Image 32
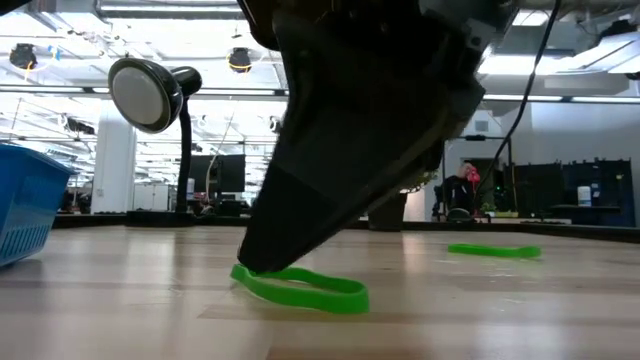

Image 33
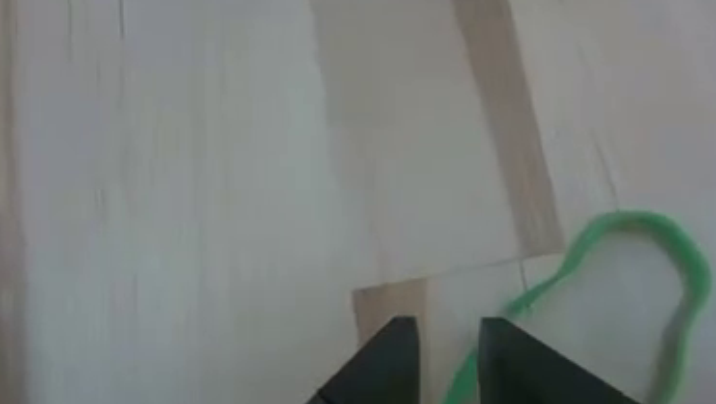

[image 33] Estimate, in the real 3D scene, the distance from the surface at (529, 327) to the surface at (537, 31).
Looks like 6.2 centimeters.
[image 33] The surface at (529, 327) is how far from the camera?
Approximately 11.8 centimeters.
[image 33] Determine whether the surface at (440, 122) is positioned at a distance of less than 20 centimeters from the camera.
yes
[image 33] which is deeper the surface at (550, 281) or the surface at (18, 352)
The surface at (18, 352) is further away.
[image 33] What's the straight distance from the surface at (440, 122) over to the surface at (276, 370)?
Estimated: 6.1 centimeters.
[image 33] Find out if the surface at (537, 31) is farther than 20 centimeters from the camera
no
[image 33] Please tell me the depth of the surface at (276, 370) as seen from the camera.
Around 12.7 centimeters.
